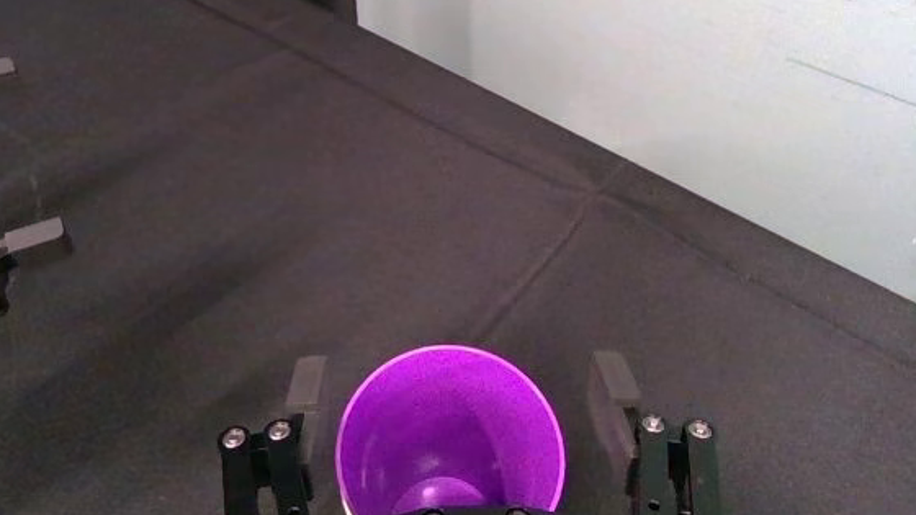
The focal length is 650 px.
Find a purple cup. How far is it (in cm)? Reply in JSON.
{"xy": [447, 429], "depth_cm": 22.3}
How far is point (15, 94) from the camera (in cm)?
45.4
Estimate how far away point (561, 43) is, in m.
0.72
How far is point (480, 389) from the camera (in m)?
0.21
